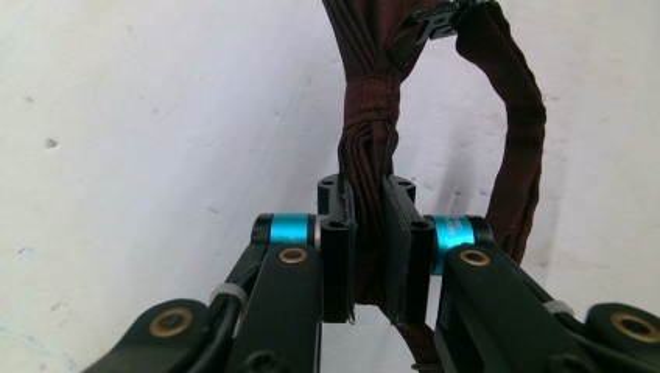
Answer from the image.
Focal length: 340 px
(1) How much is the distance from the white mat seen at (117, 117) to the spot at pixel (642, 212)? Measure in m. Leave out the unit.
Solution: 0.299
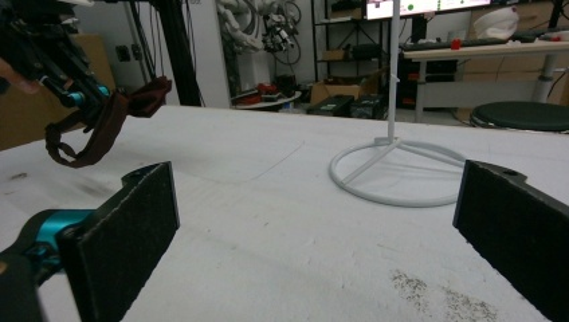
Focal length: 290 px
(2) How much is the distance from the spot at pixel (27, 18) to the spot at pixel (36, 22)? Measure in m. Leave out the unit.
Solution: 0.011
